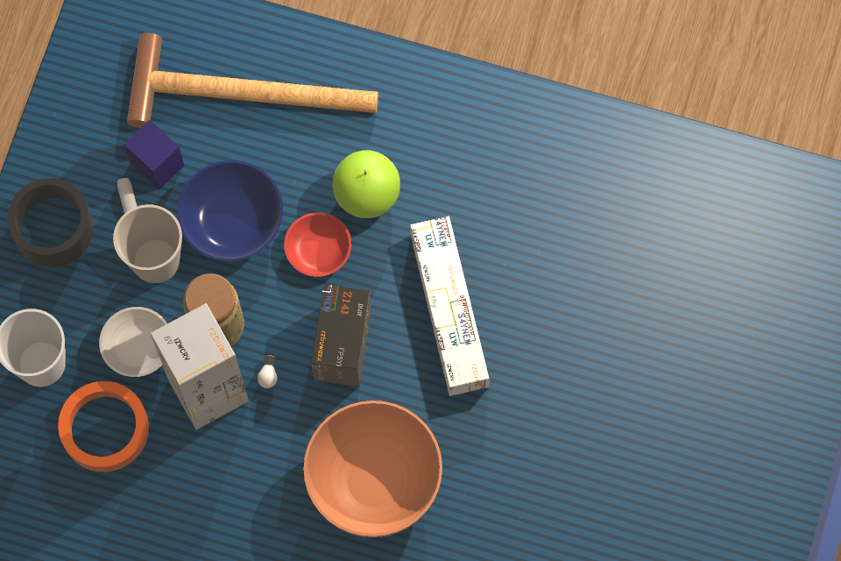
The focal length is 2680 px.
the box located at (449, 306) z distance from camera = 3.05 meters.
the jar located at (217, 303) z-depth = 2.98 meters.
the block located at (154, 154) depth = 3.08 meters.
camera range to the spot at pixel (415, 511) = 2.99 meters.
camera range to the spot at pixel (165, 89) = 3.15 meters.
